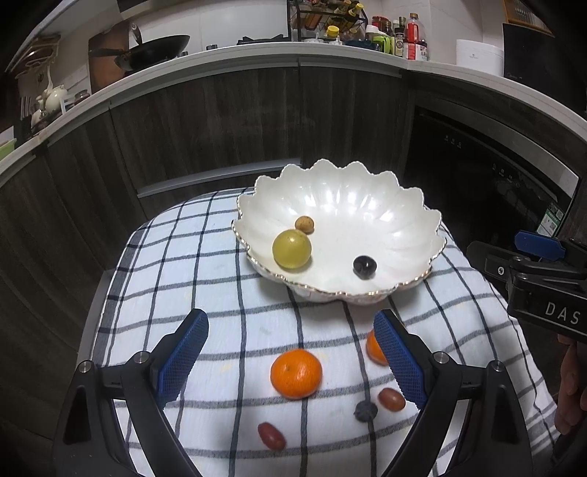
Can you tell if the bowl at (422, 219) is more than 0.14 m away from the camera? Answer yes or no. yes
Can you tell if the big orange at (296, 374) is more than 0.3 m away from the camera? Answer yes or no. no
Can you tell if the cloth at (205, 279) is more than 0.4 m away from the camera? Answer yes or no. no
